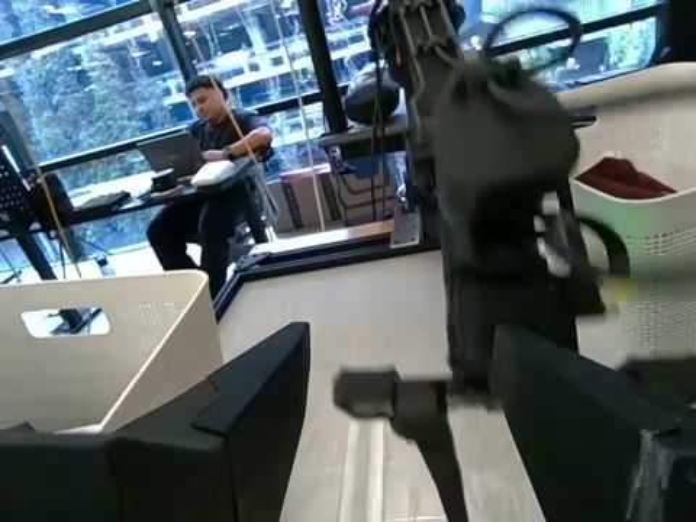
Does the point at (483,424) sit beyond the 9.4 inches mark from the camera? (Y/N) Y.
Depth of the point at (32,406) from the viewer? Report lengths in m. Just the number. 0.455
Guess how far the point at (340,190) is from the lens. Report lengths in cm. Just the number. 338.0
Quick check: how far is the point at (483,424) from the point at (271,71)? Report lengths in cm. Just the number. 343.9
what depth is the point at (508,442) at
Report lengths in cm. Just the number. 42.6
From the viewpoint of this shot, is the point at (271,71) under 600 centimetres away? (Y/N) Y.
